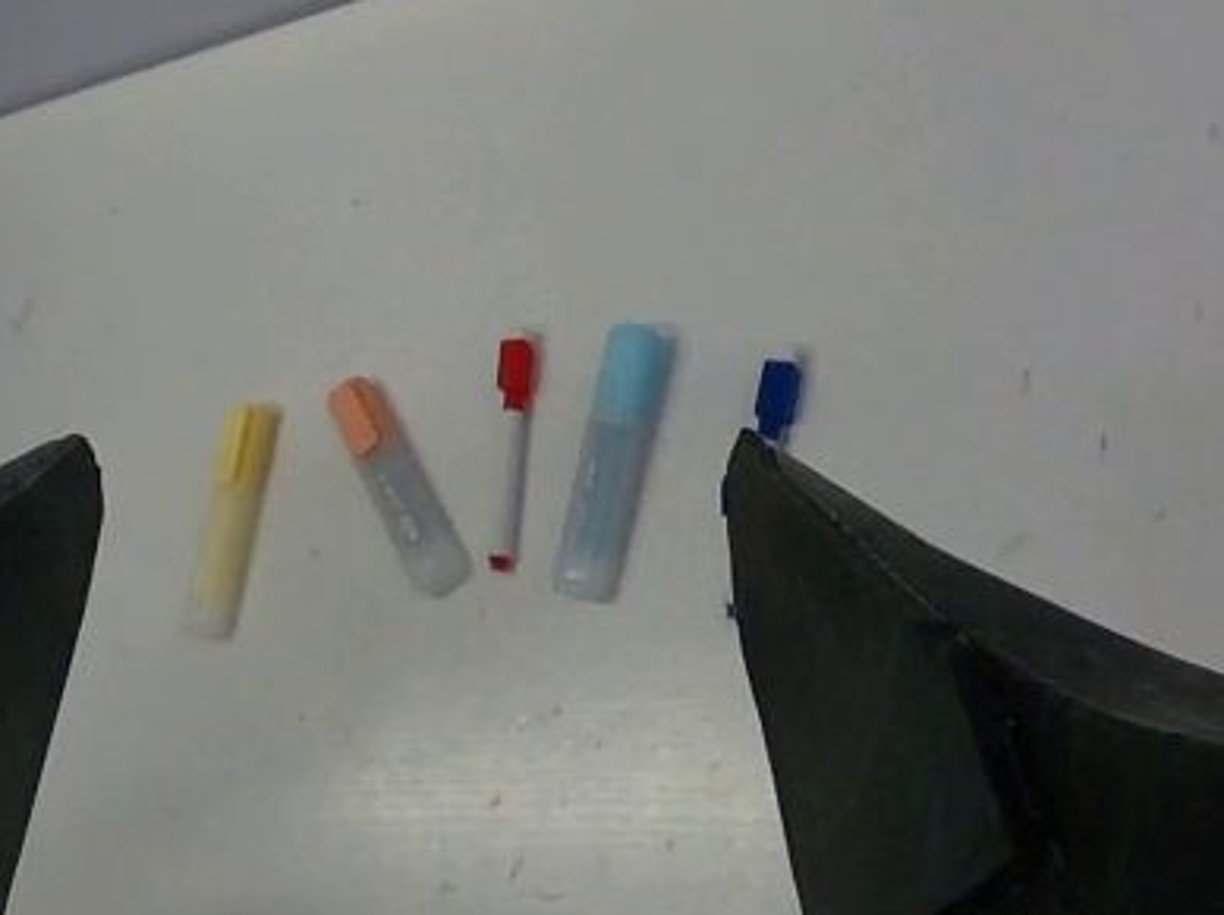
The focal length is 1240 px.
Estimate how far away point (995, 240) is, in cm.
48.6
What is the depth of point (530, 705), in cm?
50.0
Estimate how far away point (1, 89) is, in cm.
85.2
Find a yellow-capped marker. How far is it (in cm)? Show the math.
Location: (247, 448)
Edge pixels: (206, 639), (255, 402)
Apparent size = sqrt((255 - 206)^2 + (639 - 402)^2) = 242 px
Physical size: about 11.8 cm
Depth = focal length * physical size / apparent size = 1240 * 11.8 / 242 = 60.5 cm
